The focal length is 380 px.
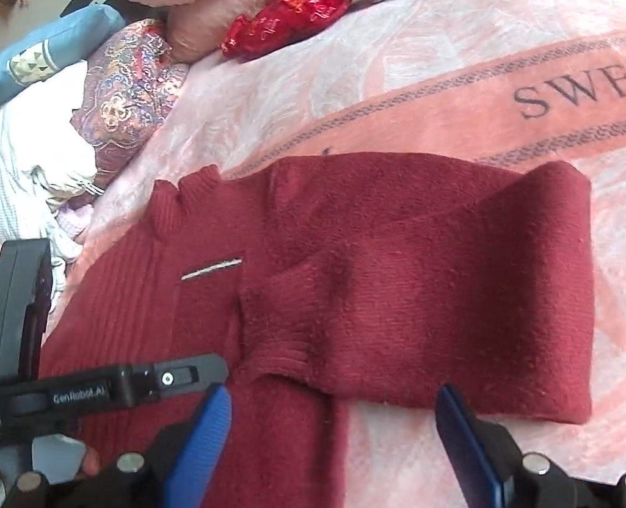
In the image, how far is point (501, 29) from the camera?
0.305 m

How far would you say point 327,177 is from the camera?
29.8cm

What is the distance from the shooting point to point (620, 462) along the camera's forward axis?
0.112 m

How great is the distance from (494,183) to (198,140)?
0.449 m

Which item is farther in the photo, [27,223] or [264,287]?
[27,223]

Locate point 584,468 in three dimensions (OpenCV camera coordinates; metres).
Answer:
(0.130, 0.098, 0.122)

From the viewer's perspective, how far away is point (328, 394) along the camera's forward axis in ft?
0.683

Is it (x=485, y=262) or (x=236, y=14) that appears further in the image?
(x=236, y=14)

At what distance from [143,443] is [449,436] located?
296mm

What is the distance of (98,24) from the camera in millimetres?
549

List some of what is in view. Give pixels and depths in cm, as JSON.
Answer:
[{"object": "sweater", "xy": [391, 288], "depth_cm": 20.5}, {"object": "red packet", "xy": [293, 16], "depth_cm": 53.2}, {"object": "pink blanket", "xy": [604, 99], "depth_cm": 20.8}, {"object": "cuff", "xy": [281, 319], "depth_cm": 24.4}]

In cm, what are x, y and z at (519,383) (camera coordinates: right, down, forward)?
(8.5, 5.1, 13.0)

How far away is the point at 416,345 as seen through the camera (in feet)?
0.595

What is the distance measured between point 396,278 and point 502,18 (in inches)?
13.19

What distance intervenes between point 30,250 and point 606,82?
16.05 inches

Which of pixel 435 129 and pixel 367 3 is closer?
pixel 435 129

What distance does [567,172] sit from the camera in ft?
0.543

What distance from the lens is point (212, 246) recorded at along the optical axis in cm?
34.5
